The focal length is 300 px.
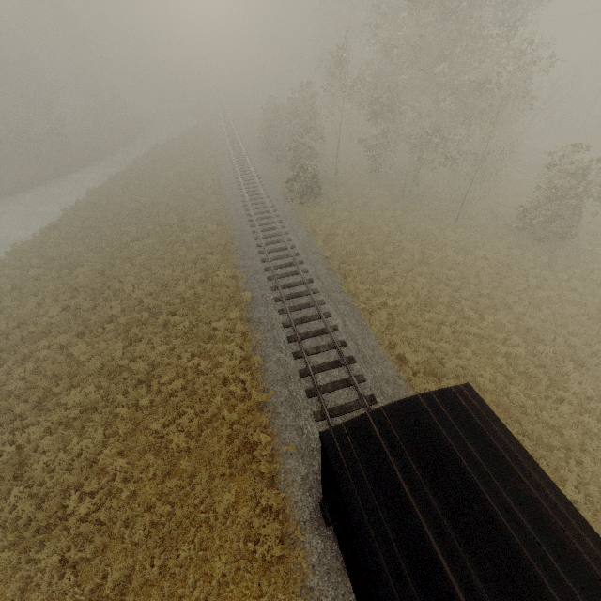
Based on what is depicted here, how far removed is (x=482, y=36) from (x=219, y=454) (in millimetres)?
25526

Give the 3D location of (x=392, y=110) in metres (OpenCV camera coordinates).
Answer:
(6.94, -14.26, 22.53)

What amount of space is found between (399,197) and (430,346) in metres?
16.7

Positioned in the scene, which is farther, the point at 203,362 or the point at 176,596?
the point at 203,362

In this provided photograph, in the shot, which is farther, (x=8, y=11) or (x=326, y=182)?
(x=8, y=11)

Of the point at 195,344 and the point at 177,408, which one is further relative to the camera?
the point at 195,344

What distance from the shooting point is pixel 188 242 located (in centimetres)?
2222

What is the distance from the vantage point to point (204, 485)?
10281mm

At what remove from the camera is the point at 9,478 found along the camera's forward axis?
1027 cm

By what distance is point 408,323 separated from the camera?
15.0m

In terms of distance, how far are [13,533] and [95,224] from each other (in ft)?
73.0

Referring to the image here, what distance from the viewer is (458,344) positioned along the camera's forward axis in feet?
46.7

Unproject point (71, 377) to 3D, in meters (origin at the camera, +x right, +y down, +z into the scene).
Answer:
(-10.62, 3.56, 13.96)

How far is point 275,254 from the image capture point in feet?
64.7

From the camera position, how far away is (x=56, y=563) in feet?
27.7

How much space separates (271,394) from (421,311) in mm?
9152

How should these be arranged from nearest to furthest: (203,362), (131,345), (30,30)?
(203,362) → (131,345) → (30,30)

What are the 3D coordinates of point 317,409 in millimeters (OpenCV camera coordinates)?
(658, 4144, 11383)

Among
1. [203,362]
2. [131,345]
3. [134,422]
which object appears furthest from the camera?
[131,345]

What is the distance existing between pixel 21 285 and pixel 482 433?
24671 millimetres

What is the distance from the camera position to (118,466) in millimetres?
10352

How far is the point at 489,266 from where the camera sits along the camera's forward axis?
1819 centimetres

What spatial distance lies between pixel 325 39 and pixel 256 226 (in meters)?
32.7
